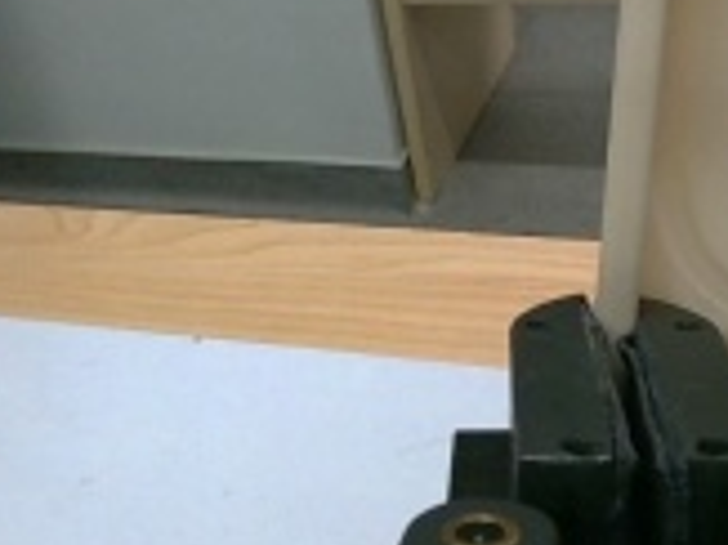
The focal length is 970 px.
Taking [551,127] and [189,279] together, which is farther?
[551,127]

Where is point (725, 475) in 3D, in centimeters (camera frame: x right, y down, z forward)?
(2.7, 1.5, 6.9)

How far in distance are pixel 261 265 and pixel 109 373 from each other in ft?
0.280

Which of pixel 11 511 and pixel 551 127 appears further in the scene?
pixel 551 127

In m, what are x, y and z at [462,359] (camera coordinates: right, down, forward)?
(0.032, 0.028, 0.311)

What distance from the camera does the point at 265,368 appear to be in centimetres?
29.7

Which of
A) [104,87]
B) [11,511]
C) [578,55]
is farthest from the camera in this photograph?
[578,55]

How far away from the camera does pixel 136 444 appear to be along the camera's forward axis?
281 millimetres

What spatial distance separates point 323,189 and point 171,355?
51.31 inches

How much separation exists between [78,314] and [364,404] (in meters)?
0.143

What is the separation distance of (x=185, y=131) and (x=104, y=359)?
1362mm

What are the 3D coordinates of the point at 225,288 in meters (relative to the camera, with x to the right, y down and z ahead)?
(-0.049, 0.006, 0.371)

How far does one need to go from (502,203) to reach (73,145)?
2.427 ft

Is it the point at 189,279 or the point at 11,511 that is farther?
the point at 189,279

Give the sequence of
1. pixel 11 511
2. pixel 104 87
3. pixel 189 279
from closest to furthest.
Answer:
pixel 11 511
pixel 189 279
pixel 104 87

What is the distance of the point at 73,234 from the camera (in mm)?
425

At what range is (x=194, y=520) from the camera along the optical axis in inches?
9.94

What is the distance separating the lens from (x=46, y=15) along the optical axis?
160.0 centimetres

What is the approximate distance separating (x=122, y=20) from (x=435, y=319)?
1.333 meters

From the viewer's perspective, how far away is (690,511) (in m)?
0.069

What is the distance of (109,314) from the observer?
37.0 centimetres

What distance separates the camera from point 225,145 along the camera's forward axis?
1.628 m

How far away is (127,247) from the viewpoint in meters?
0.408
